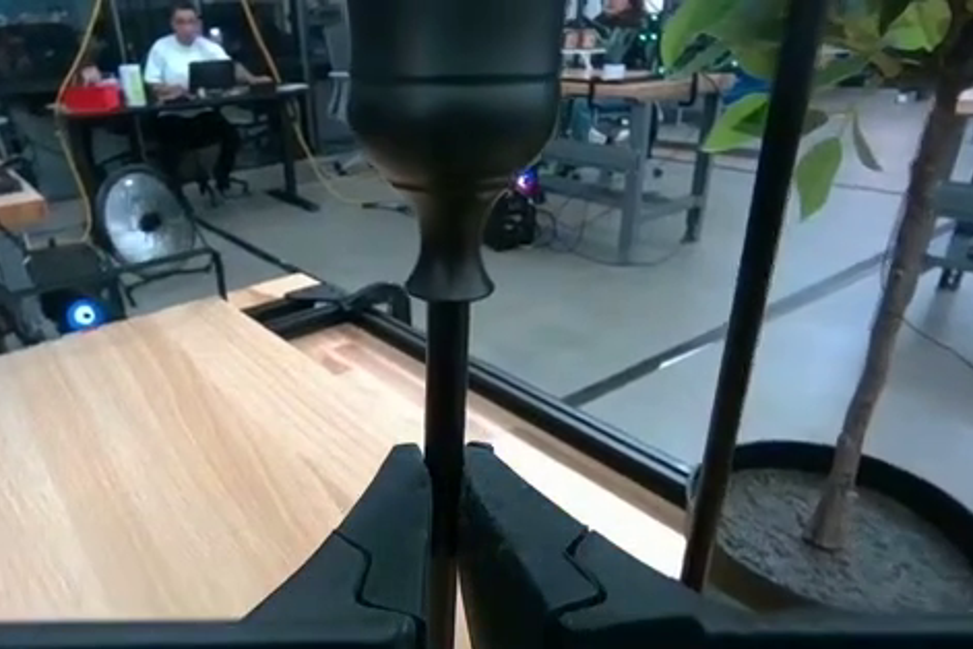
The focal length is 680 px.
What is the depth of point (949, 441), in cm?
190.5
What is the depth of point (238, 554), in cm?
22.4
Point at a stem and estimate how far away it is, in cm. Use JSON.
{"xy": [940, 137], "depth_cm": 23.5}
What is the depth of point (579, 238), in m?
3.57
